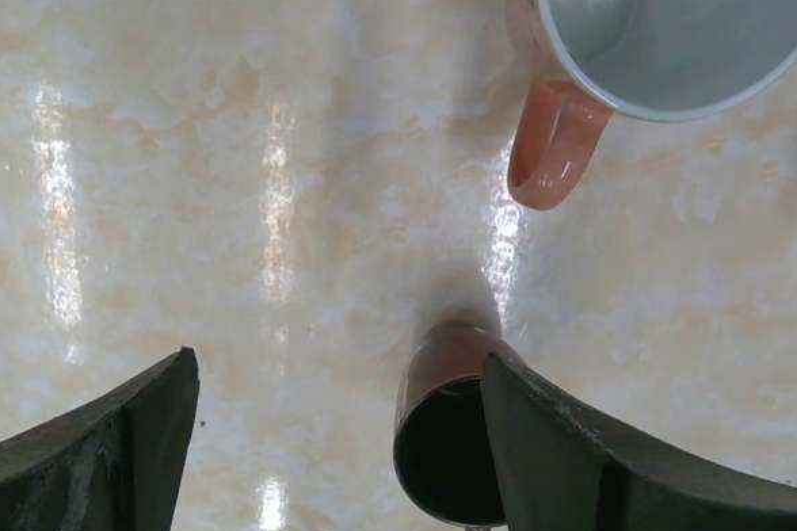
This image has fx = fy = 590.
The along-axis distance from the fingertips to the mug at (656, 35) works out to 138 mm.
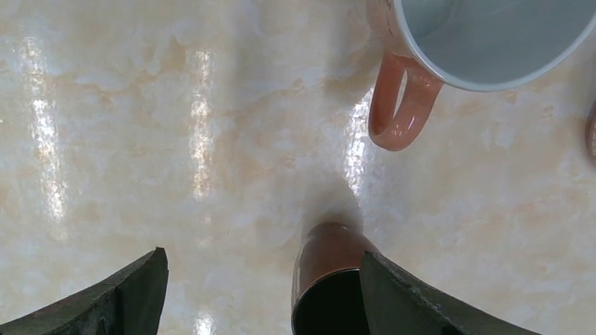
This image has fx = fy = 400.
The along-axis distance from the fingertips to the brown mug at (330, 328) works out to 16 mm.
